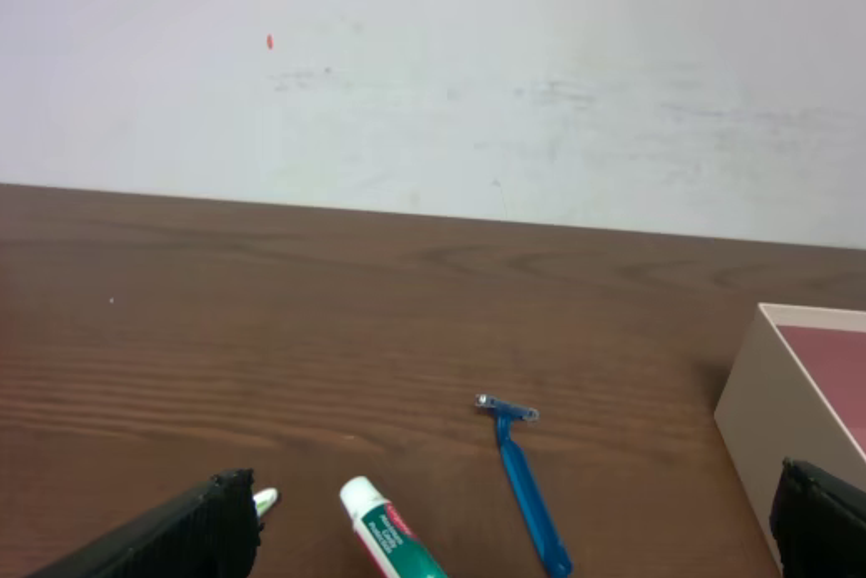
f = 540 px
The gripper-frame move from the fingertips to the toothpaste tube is 3.9 cm left, 13.8 cm down and 8.8 cm forward.
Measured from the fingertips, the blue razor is 25.8 cm away.
